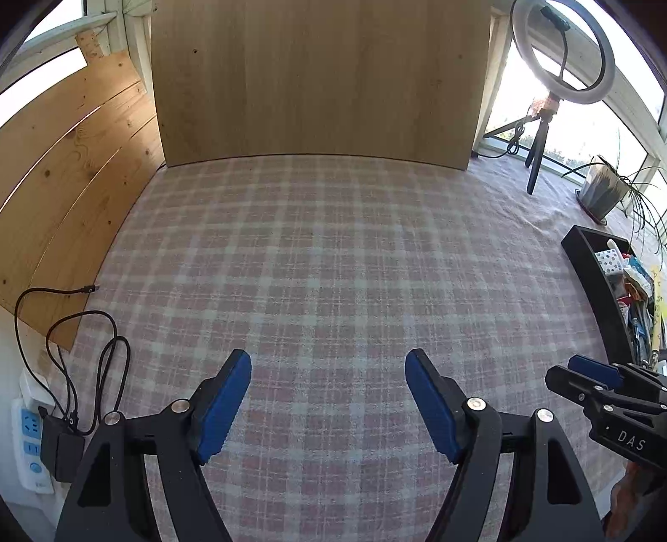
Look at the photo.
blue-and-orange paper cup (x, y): not in view
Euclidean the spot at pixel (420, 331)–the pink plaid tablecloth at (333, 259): 11.4cm
